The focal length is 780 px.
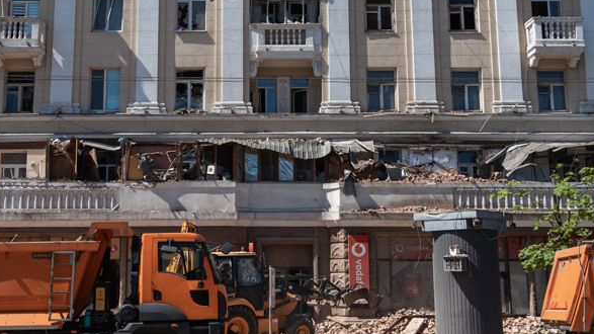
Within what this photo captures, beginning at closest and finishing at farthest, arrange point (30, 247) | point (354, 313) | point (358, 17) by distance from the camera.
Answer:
point (30, 247) < point (354, 313) < point (358, 17)

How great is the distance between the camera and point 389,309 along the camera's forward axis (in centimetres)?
2791

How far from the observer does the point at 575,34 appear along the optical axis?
31412 millimetres

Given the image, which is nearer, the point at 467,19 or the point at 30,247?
the point at 30,247

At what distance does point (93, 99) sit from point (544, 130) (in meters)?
17.9

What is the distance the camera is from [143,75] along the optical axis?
3108 cm

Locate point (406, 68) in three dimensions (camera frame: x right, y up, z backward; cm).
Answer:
(438, 398, -3174)

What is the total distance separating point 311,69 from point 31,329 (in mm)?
19901

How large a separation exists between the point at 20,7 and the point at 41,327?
69.2 feet

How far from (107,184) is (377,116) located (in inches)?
418

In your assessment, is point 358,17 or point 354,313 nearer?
point 354,313

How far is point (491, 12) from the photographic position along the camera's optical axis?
32422mm

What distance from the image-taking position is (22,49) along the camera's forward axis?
99.1ft

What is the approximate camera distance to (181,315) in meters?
14.5

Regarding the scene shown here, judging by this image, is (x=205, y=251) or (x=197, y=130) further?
(x=197, y=130)

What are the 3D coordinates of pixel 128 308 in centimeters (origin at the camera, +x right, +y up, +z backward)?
(-313, -261, -1436)

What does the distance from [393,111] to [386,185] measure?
3834 mm

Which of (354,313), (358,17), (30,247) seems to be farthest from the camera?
(358,17)

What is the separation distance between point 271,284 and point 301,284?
8872mm

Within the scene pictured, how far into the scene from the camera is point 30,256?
1451 centimetres

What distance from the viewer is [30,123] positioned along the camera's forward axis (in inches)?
1177

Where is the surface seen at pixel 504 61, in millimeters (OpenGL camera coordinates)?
(8291, 4251, -31805)

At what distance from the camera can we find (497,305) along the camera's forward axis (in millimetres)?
20269
